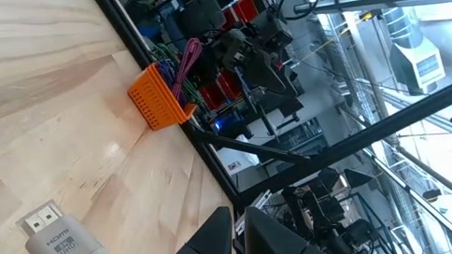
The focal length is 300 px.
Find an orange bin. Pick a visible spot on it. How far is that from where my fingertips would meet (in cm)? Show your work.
Where the fingertips would meet: at (239, 222), depth ~ 11.0 cm
Orange bin: at (149, 92), depth ~ 53.2 cm
Ahead = object depth - fingertip depth = 53.2 - 11.0 = 42.2 cm
Right of the fingertips ~ -11.9 cm
Down from the fingertips ~ -15.5 cm
Straight-line distance = sqrt(ahead**2 + right**2 + down**2) = sqrt(42.2**2 + (-11.9)**2 + (-15.5)**2) = 46.5 cm
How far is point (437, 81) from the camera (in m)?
3.27
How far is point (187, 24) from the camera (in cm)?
375.6
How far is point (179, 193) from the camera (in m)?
0.54
